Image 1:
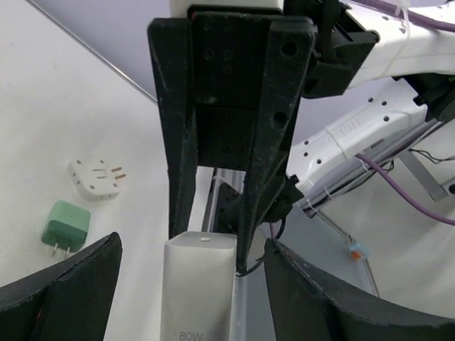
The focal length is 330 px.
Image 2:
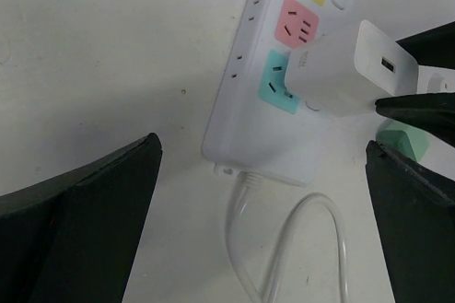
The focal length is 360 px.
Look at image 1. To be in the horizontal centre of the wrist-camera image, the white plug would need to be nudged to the right.
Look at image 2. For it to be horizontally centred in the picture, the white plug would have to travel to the left.
